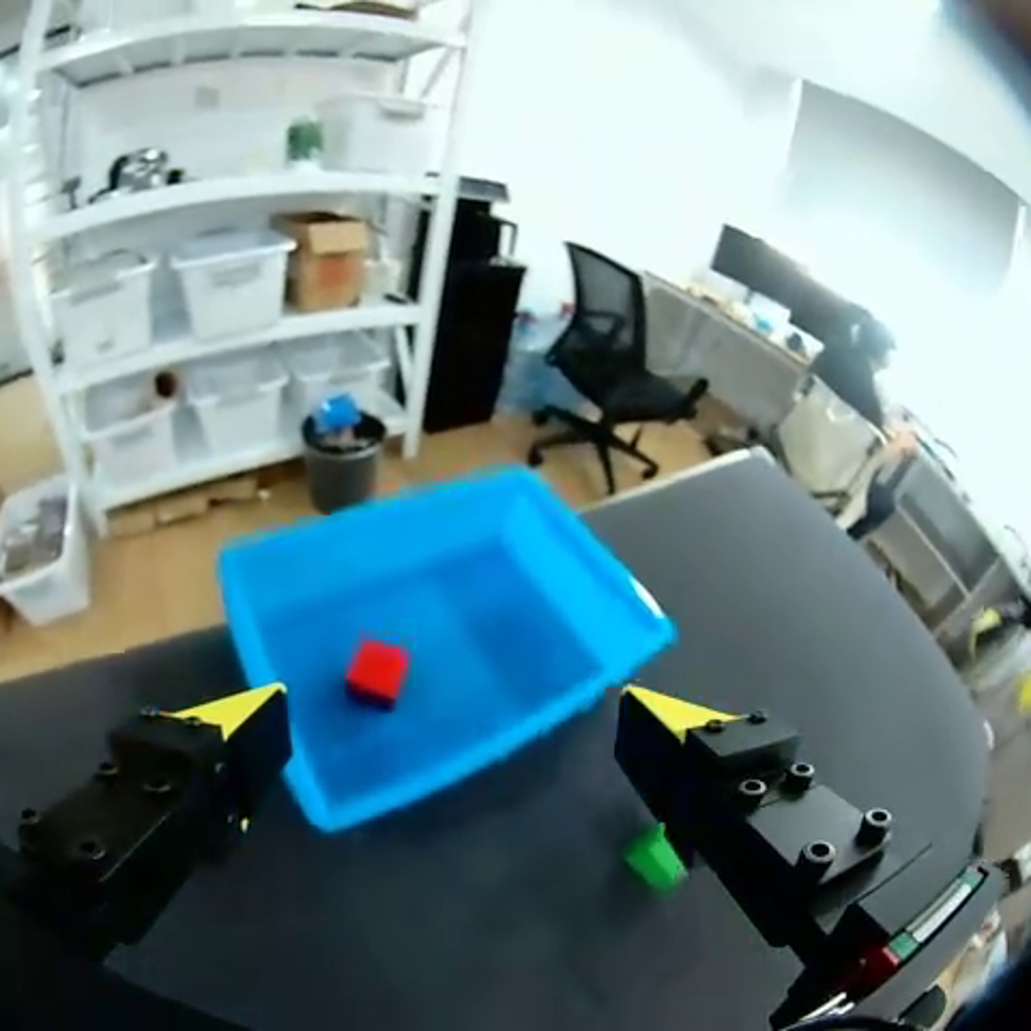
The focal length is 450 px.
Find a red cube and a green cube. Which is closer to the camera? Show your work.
Red cube: at (374, 671), depth ≈ 24.4 cm
Green cube: at (654, 860), depth ≈ 18.4 cm
Compare the depths: 18.4 < 24.4
Closer: green cube
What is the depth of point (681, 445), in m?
2.173
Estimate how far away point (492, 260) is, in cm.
140.3
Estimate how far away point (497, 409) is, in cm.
189.2
